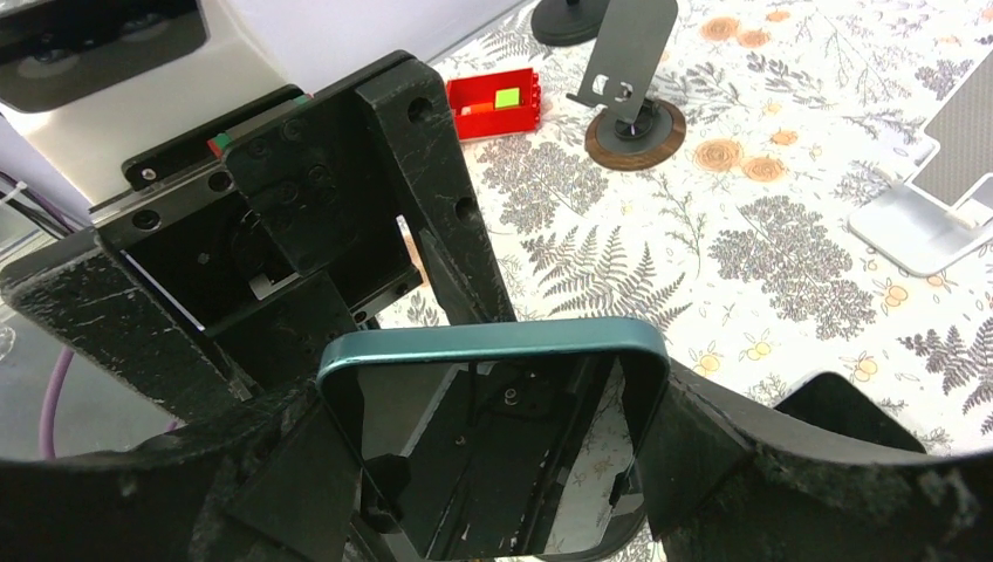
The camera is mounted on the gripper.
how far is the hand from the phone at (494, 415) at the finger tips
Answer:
About 3.9cm
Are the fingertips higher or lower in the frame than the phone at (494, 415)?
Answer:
Higher
